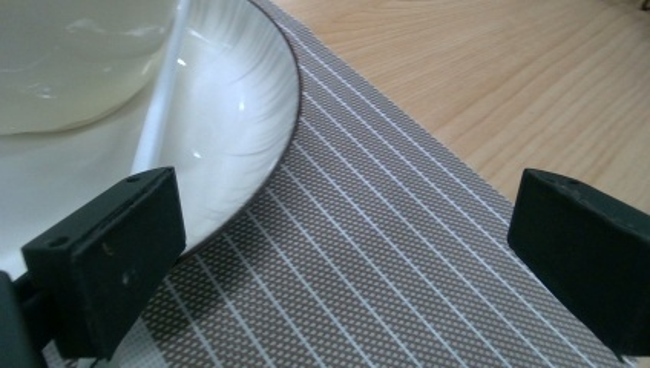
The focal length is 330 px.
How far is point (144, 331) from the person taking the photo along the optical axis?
107mm

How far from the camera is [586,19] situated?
0.908 ft

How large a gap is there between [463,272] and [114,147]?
152 mm

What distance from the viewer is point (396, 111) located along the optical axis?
181 mm

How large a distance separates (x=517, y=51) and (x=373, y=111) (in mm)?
135

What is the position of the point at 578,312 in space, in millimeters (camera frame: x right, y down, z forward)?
(54, 27, 69)

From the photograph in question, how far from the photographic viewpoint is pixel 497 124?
18.7 cm

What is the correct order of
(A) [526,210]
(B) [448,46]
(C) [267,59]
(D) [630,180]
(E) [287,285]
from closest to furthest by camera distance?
(A) [526,210] < (E) [287,285] < (C) [267,59] < (D) [630,180] < (B) [448,46]

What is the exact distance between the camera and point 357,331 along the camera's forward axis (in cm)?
11.6

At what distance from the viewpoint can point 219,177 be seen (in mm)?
133

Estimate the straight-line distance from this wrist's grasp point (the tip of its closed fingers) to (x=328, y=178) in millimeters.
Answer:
39

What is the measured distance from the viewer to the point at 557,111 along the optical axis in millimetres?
201

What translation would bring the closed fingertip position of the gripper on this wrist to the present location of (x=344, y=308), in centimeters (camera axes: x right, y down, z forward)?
(-0.3, 3.9, 0.7)

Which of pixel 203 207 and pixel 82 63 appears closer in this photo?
pixel 82 63

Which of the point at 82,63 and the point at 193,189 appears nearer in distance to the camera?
the point at 82,63

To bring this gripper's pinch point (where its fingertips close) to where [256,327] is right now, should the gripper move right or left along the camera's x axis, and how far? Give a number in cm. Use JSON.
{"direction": "left", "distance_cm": 3.3}

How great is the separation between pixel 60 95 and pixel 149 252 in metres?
0.070

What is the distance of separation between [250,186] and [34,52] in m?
0.069

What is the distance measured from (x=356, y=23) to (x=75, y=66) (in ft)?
0.568

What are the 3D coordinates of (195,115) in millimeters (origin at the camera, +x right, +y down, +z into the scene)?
(-58, -31, 151)

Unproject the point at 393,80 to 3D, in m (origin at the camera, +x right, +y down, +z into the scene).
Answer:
(0.041, -0.060, 0.195)

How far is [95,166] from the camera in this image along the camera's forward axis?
0.427 ft

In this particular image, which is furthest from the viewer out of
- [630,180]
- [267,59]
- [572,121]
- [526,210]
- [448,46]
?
[448,46]

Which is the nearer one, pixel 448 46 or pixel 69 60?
pixel 69 60

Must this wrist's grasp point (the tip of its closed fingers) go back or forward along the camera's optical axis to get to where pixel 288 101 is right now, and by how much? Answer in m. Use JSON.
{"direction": "forward", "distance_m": 0.023}

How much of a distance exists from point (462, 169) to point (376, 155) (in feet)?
0.143

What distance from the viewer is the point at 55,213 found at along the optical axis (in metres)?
0.117
